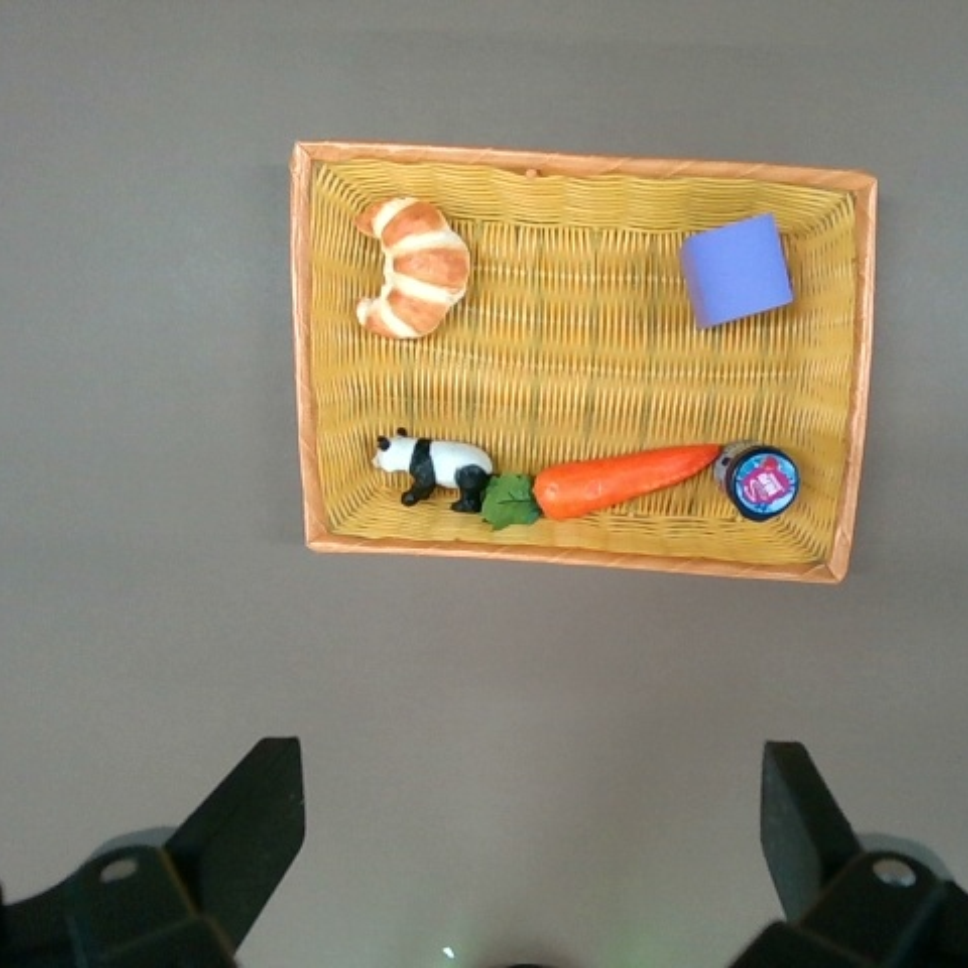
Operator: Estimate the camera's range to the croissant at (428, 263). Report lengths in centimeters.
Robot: It's about 54.4 centimeters away.
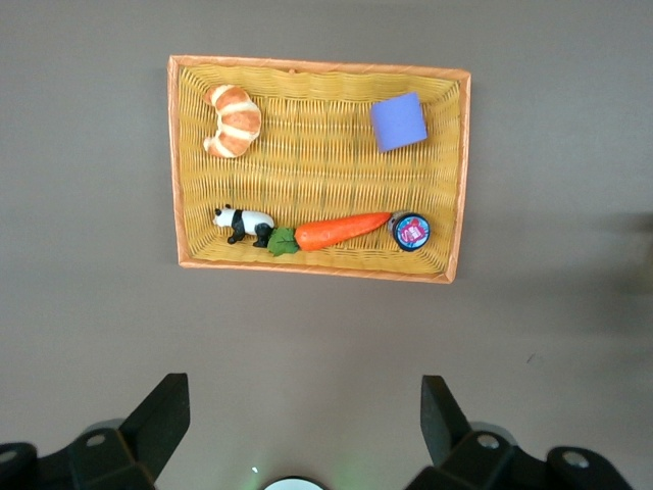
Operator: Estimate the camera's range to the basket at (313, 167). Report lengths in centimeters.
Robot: It's about 59.1 centimeters away.
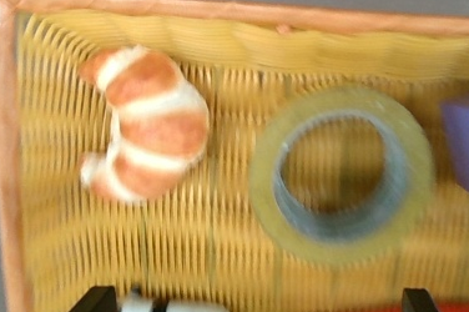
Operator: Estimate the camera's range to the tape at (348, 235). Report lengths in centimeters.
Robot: It's about 30.9 centimeters away.
